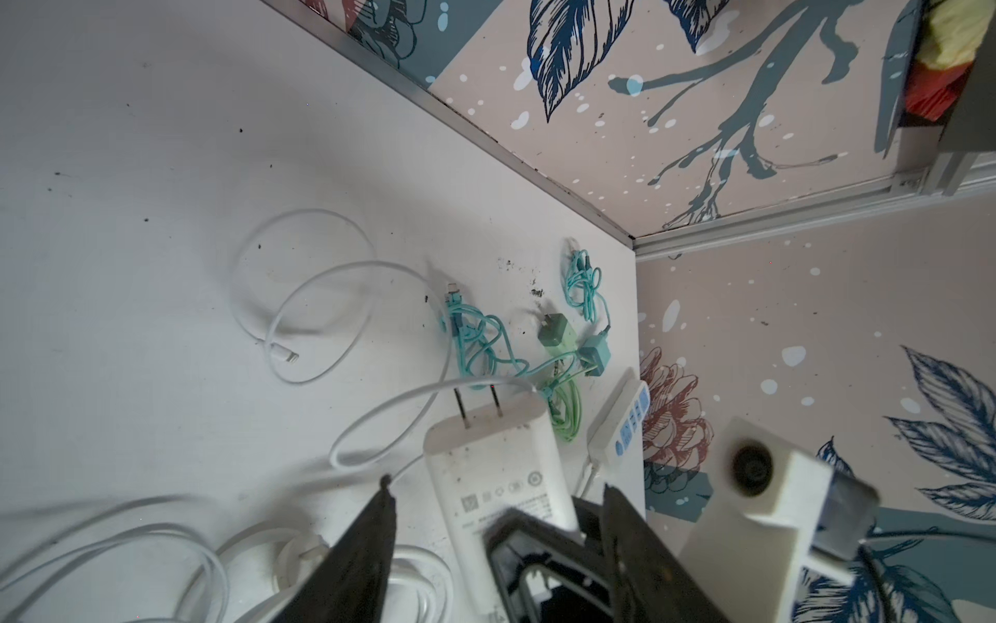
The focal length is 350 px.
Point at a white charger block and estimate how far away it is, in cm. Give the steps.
Location: (493, 459)
Opposite edges: (446, 523), (566, 484)
Apparent span = √((566 - 446)² + (523 - 484)²) = 126 px
Real span ≈ 4.3 cm
Distance = focal length · real span / apparent span = 350 · 4.3 / 126 = 11.9 cm
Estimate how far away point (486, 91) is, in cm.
39.5
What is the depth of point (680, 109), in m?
0.424
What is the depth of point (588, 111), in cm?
42.9
